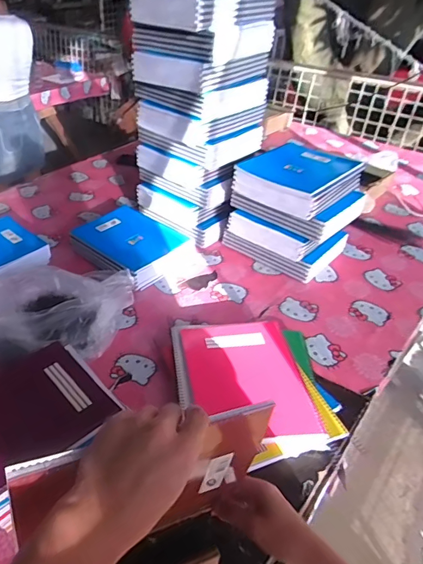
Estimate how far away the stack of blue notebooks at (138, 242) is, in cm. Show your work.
Opposite edges: (70, 234), (205, 264)
Real span ≈ 36.3 cm
Span in pixels = √((205 - 70)² + (264 - 234)²) = 138 px
Focal length ≈ 430 px
Distance from the camera = focal length × real span / span in pixels = 430 × 36.3 / 138 = 113.1 cm
